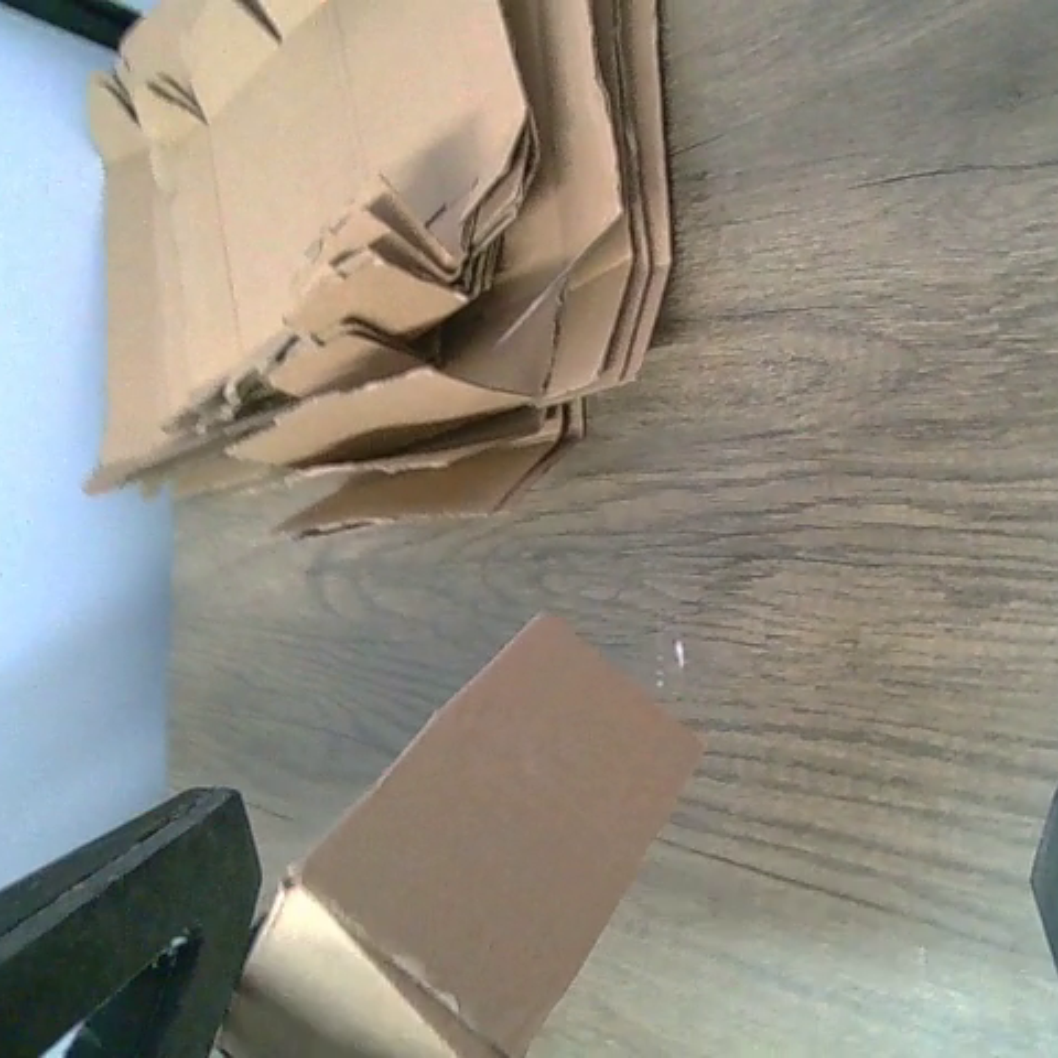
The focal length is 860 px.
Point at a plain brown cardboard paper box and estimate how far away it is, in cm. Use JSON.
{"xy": [444, 915], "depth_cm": 17.7}
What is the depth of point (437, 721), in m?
0.204
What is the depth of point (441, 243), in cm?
39.5
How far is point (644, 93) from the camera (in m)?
0.372
